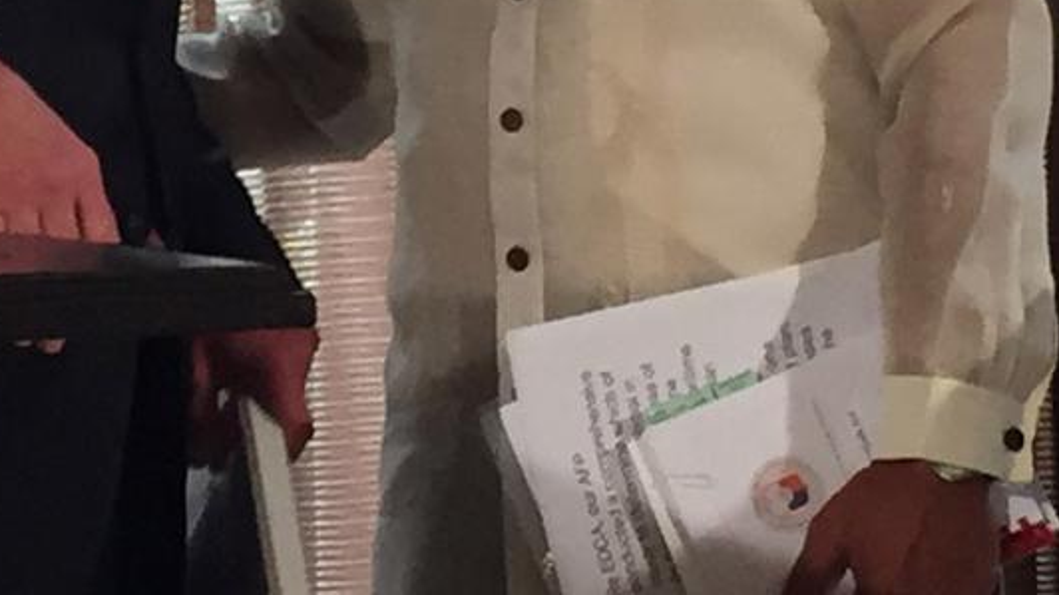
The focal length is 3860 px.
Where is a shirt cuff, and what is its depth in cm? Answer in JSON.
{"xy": [958, 426], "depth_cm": 255.2}
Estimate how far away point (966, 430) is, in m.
2.553
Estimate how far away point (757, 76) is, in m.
2.704
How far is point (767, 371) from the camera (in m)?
2.633
